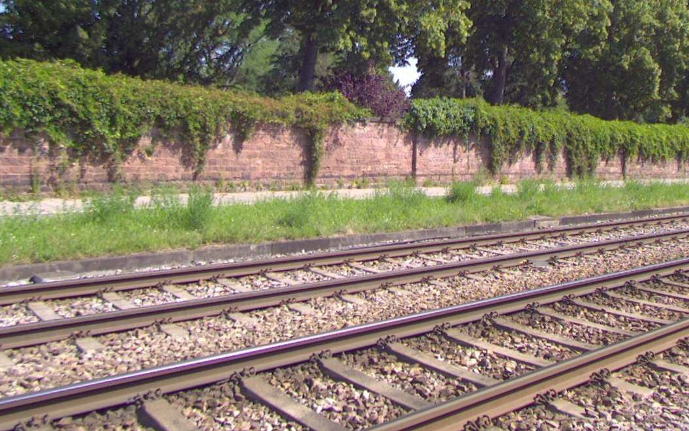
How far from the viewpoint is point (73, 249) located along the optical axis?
774cm

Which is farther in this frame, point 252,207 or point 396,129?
point 396,129

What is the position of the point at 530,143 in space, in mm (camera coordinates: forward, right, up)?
(25244, 7363, 2759)

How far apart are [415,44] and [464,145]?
3.90 meters

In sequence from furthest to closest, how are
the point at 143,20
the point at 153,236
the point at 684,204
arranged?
the point at 143,20 > the point at 684,204 > the point at 153,236

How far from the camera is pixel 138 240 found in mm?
8328

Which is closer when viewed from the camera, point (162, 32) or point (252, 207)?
point (252, 207)

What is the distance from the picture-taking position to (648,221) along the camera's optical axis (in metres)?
14.0

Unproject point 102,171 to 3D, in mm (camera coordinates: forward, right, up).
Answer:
(14615, -5366, 965)

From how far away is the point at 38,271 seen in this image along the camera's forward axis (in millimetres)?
7285

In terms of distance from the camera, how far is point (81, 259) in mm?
7557

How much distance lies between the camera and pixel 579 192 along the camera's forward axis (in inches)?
570

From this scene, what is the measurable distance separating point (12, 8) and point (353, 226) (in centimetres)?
2133

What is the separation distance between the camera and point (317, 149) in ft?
60.7

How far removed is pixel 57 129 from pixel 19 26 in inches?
501

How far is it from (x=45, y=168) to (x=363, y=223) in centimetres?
744

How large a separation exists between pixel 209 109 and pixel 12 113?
4.46 metres

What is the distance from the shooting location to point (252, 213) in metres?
10.2

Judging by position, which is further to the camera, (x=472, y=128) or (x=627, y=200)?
(x=472, y=128)

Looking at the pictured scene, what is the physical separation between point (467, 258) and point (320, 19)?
13.1 metres

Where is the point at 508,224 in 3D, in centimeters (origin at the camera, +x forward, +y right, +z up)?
(1217, 311, -17)

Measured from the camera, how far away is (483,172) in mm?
23432

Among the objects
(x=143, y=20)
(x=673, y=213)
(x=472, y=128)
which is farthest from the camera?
(x=143, y=20)
